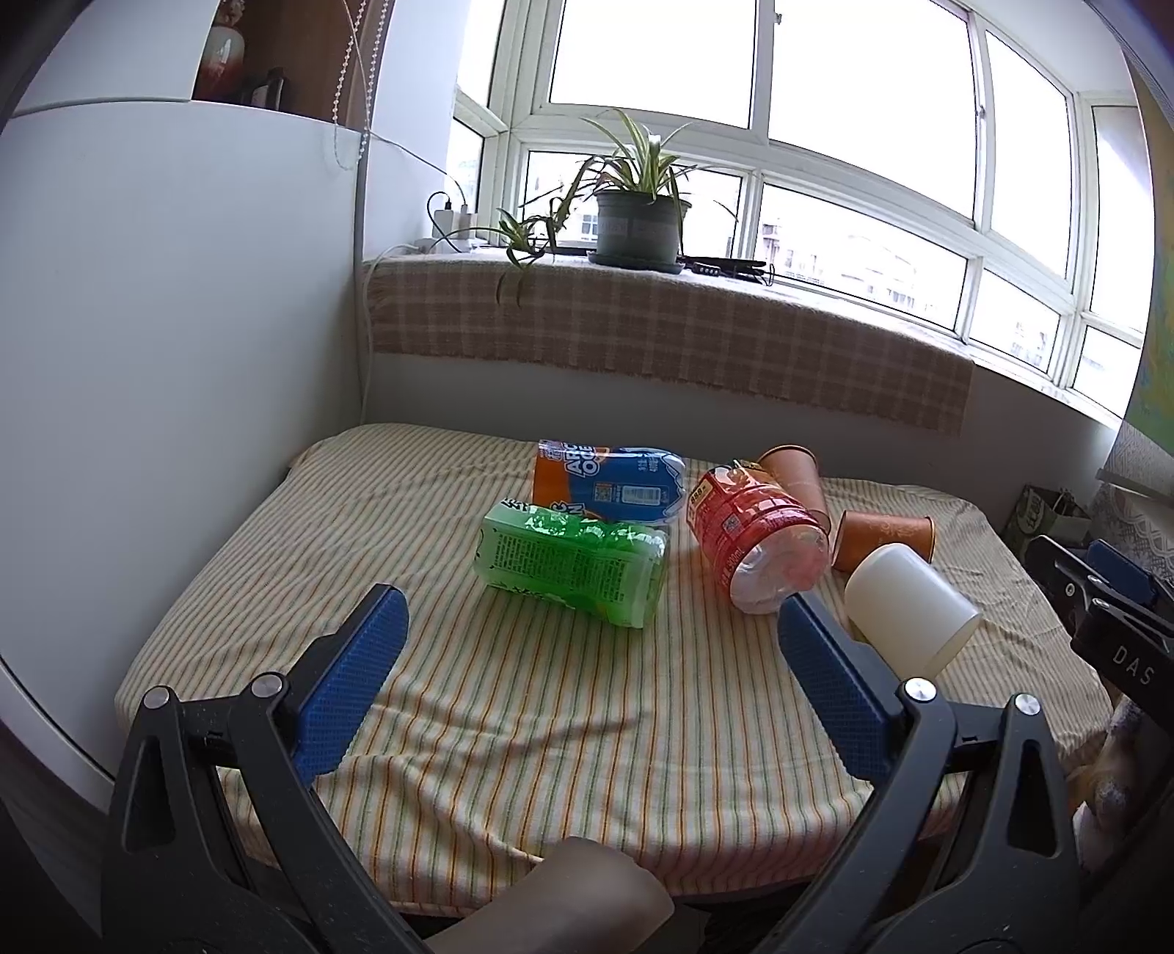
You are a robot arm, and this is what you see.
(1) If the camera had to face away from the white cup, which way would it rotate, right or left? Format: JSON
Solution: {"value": "left"}
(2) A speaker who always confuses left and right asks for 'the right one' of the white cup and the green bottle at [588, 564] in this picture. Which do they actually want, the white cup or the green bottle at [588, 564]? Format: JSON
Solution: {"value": "the green bottle"}
